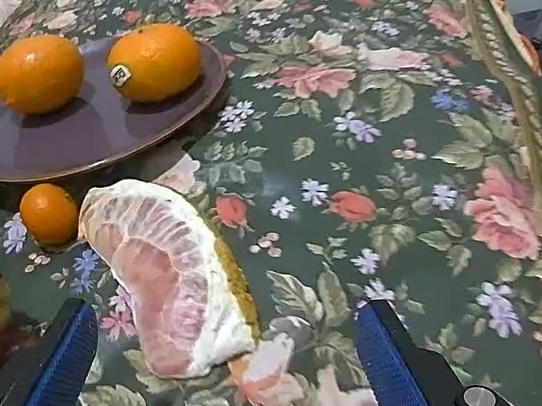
If the dark round plate at (100, 129) were picked up and set down at the peeled citrus segment at (194, 310), which way would it have moved across the image: left or right? Answer: right
When the peeled citrus segment at (194, 310) is the comparison point, does the dark round plate at (100, 129) sit closer to the camera or farther from it? Answer: farther
in the photo, does the peeled citrus segment at (194, 310) have to go down or up to get to the dark round plate at (100, 129)? Answer: up
For grasp planning: is the width of the peeled citrus segment at (194, 310) more than 0.08 m? Answer: no
